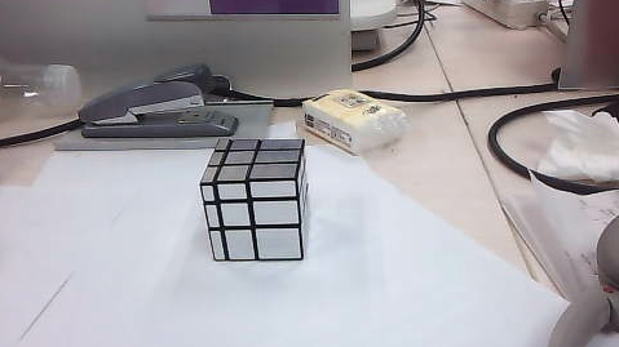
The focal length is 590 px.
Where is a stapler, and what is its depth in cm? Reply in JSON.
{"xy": [166, 107], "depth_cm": 51.0}
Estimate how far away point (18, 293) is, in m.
0.348
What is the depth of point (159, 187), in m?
0.450
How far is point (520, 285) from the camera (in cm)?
33.6
